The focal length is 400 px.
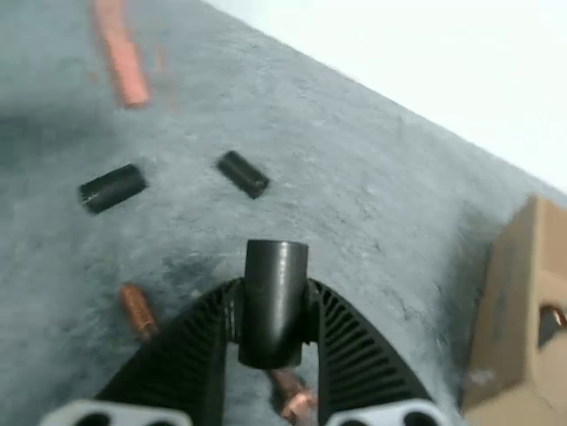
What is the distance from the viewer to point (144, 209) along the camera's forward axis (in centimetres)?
23.7

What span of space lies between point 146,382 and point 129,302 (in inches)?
4.71

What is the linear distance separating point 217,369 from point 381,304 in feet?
0.534

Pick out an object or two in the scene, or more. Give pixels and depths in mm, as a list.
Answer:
- black sleeve [275,267]: 120 mm
- loose bolt [137,311]: 187 mm

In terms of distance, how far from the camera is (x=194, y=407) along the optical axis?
76 mm

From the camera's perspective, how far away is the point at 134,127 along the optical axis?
0.286 meters

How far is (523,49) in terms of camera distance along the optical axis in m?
0.359

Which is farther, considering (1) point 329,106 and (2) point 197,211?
(1) point 329,106

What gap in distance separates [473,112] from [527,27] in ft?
0.280

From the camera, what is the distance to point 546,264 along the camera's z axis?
298 mm

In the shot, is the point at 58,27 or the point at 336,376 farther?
the point at 58,27

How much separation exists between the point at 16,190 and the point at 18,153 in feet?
0.102

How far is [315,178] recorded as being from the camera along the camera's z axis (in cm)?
30.3

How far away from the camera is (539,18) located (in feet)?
1.122

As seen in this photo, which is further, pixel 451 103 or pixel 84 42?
pixel 451 103

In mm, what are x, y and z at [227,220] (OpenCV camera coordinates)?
(-42, 4, 249)

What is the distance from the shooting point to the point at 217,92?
0.348 metres

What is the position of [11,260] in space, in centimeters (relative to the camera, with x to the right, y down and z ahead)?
(-13.6, 2.3, 19.3)
